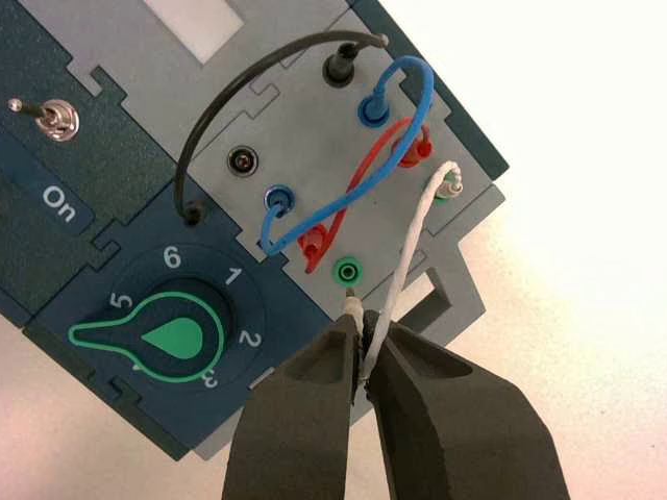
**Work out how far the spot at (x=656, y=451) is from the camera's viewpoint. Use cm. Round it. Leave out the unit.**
34

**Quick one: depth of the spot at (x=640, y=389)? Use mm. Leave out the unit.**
332

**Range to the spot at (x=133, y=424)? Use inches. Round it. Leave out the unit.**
9

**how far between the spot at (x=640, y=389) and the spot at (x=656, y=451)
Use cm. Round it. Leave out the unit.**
6

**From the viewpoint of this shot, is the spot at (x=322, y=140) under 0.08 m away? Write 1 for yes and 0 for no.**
0

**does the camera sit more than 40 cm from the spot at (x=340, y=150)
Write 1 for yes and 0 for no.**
0

